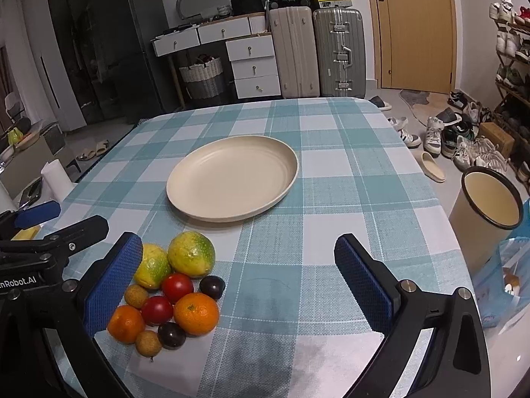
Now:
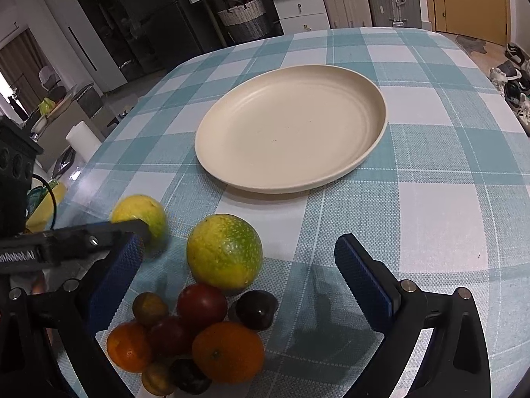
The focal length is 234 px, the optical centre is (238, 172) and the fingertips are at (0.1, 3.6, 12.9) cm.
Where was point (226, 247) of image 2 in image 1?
[196, 248]
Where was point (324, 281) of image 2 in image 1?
[253, 272]
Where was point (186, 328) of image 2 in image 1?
[167, 301]
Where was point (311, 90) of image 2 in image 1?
[250, 154]
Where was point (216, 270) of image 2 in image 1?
[189, 261]
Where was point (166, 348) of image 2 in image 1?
[153, 318]
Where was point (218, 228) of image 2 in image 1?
[191, 237]
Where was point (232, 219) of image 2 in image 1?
[198, 233]
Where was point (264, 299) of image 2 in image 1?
[217, 279]
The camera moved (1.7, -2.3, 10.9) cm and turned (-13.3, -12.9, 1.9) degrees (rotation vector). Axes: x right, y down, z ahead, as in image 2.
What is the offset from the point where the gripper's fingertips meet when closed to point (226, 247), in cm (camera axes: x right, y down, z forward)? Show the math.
Match in image 1: (196, 248)
Lens distortion: small
Corrected for the turn = (196, 248) rotated by (13.3, 12.9, -1.9) degrees = (252, 191)
Disparity in y = 191 - 247 = -56 px
Pixels from centre = 191 - 172 = 19 px
Depth = (focal length · move down - pixels from centre · move ahead) / disparity = (234 · (-2.3) - 19 · 10.9) / (-56) = (-538.2 - 207.1) / (-56) = -745.3 / (-56) = 13.3 cm
Right of the camera ≈ -0.7 cm
Down from the camera ≈ 4.5 cm
From the fingertips = (right, down, depth) - fingertips = (-0.7, 4.5, 13.3) - (0.1, 3.6, 12.9) = (-0.8, 0.9, 0.4) cm
Would the fingertips close on that exact spot? yes
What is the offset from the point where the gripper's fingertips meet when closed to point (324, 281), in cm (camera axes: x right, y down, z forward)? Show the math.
Match in image 1: (253, 272)
Lens distortion: too large to triangulate
Estimated depth ≈ 13.7 cm
Right of the camera ≈ 5.7 cm
Down from the camera ≈ 7.4 cm
From the fingertips = (right, down, depth) - fingertips = (5.7, 7.4, 13.7) - (0.1, 3.6, 12.9) = (5.6, 3.8, 0.8) cm
Would the fingertips close on that exact spot? no
